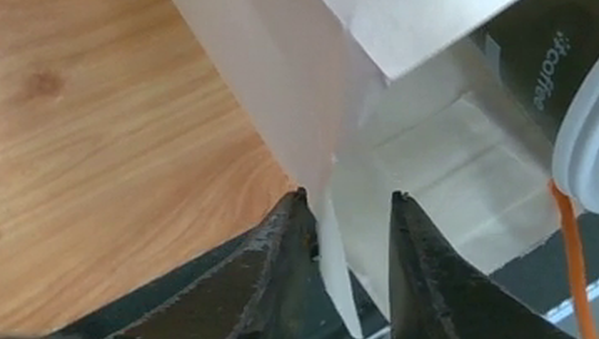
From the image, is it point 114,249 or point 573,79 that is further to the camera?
point 114,249

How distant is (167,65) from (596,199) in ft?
0.817

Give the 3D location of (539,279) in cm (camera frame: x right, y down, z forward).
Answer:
(15.7, 7.1, 46.3)

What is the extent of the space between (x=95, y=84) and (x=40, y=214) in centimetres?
6.9

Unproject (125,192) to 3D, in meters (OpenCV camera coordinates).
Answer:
(-0.087, 0.011, 0.374)

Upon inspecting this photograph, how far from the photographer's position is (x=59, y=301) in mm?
378

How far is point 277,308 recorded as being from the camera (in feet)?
0.291

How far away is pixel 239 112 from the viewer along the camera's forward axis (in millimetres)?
382

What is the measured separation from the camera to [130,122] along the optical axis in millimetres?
366

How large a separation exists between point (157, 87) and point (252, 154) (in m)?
0.061

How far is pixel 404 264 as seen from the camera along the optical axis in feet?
0.356

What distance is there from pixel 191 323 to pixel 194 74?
0.296 meters

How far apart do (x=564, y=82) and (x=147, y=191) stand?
253mm

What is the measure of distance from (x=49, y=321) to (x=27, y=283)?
0.077ft

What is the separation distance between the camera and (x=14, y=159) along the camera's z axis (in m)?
0.355

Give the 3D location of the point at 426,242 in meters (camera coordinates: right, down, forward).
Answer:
(0.020, 0.011, 0.112)

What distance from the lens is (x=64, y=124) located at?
0.357 meters

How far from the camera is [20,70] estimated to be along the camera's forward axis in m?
0.345

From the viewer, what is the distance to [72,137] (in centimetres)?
36.0
